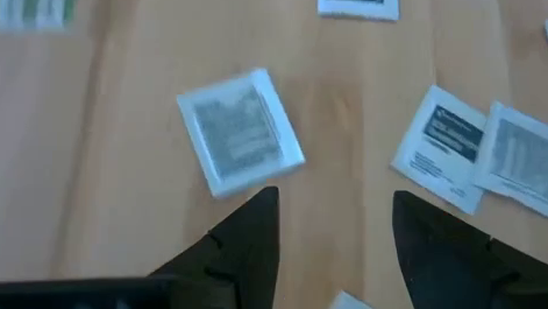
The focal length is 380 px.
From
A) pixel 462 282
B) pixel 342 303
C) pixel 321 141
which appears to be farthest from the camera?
pixel 321 141

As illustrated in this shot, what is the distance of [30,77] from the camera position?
0.203 meters

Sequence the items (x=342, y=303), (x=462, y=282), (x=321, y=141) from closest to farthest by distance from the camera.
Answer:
(x=462, y=282) < (x=342, y=303) < (x=321, y=141)

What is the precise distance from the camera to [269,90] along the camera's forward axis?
202 millimetres

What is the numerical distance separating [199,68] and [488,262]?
17.6cm

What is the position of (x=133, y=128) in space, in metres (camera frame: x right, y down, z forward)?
(-0.071, -0.013, 0.197)

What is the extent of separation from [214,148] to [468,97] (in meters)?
0.145

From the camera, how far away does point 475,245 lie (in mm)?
69

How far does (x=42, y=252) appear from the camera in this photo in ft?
0.594

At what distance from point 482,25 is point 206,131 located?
0.583 ft

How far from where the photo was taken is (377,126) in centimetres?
20.0

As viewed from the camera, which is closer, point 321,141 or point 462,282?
point 462,282

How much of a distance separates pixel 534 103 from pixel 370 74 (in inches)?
3.90

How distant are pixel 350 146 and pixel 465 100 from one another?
7.4cm

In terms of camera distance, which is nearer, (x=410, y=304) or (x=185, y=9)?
(x=410, y=304)

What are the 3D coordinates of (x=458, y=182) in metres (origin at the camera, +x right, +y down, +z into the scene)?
(0.098, 0.015, 0.192)

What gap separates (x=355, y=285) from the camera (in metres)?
0.179

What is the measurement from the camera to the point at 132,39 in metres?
0.210

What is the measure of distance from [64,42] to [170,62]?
5.7 centimetres

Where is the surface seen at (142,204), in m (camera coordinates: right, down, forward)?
(-0.062, 0.024, 0.187)

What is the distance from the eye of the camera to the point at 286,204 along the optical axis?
0.619ft

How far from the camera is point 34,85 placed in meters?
0.202

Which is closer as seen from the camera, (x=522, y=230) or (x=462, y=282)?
(x=462, y=282)
